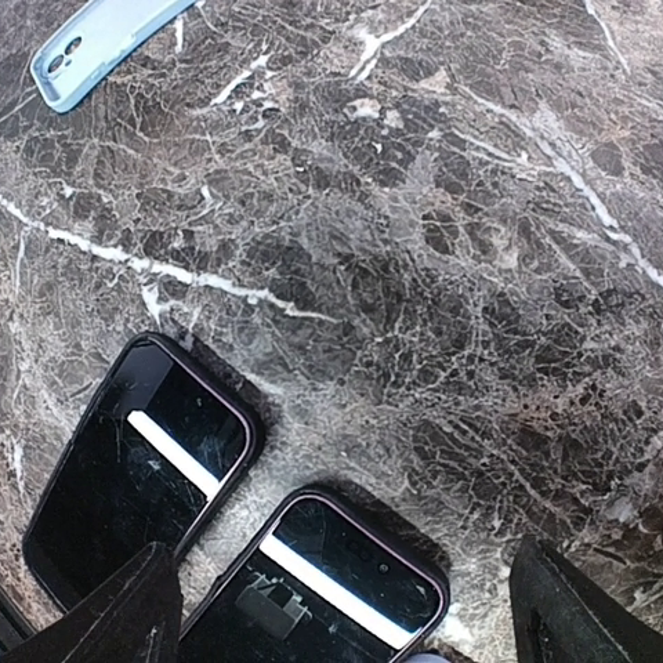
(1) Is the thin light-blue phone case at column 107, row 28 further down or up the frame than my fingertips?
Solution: In the frame, the thin light-blue phone case at column 107, row 28 appears further up.
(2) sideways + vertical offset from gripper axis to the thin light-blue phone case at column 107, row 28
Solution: Move 15.7 cm left and 16.4 cm up.
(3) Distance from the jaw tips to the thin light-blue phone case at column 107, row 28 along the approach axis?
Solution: 23.9 cm ahead.
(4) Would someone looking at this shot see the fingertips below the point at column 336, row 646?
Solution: No.
